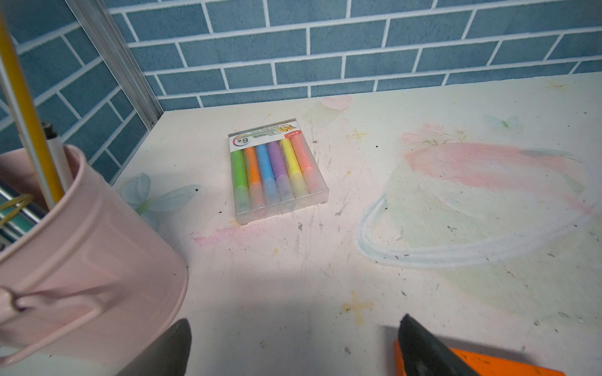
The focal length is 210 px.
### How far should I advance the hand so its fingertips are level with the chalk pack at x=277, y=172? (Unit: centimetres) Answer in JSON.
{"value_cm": 17}

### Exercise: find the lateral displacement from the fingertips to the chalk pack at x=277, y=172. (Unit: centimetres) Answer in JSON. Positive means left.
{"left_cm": 2}

